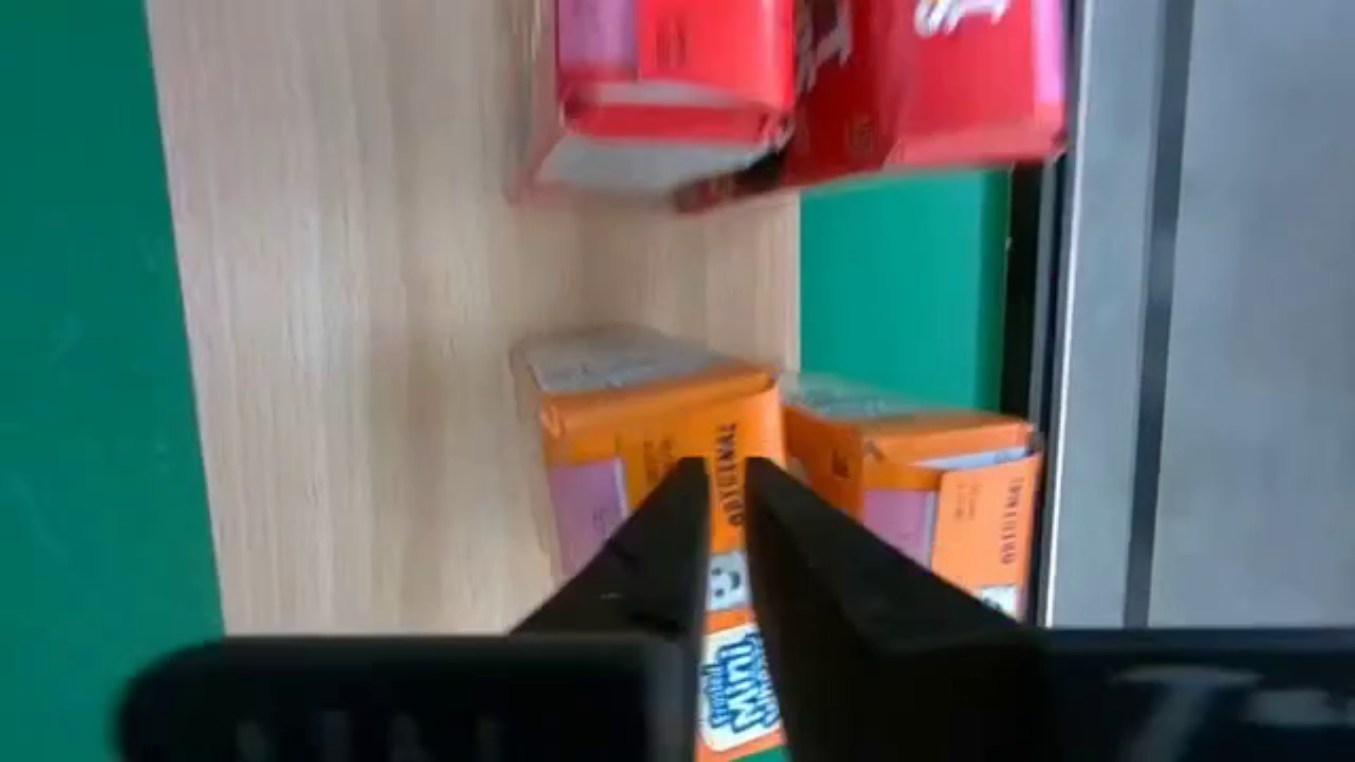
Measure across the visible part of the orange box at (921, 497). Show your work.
Real size ≈ 4.5 cm
Endpoints: (801, 472), (1031, 521)
Size in pixels = sqrt((1031 - 801)^2 + (521 - 472)^2) = 235 px
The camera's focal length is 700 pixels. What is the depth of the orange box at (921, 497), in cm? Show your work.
Distance = focal length * real size / size in pixels = 700 * 4.5 / 235 = 13.4 cm
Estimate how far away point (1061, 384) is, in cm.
33.0
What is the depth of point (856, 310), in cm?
31.0
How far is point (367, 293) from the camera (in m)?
0.211
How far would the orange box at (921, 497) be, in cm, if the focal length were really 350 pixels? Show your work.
Distance = focal length * real size / size in pixels = 350 * 4.5 / 235 = 6.7 cm
